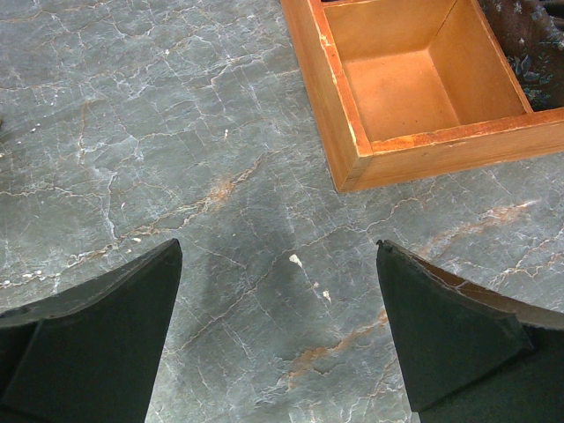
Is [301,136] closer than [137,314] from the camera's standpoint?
No

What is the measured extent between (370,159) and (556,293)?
13.1 centimetres

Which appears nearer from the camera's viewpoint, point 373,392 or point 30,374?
point 30,374

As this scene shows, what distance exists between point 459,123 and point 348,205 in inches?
3.56

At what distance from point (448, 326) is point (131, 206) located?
0.16m

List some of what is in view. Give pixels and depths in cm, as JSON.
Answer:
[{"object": "grey table", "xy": [176, 132], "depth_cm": 20.2}]

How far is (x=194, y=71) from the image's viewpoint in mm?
216

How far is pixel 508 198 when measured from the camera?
0.657ft

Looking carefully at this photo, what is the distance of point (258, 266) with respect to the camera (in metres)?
0.18

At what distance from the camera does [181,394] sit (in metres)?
0.16

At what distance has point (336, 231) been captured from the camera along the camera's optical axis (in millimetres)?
188

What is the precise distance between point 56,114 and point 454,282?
22.4cm

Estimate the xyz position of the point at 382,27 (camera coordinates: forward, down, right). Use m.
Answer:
(0.199, -0.108, 0.059)

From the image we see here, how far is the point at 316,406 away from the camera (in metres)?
0.16

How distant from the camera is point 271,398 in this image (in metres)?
0.16

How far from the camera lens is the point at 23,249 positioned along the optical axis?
17.6 centimetres

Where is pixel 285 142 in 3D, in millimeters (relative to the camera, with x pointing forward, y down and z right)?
(204, -42, 2)

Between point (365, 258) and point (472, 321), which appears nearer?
point (472, 321)
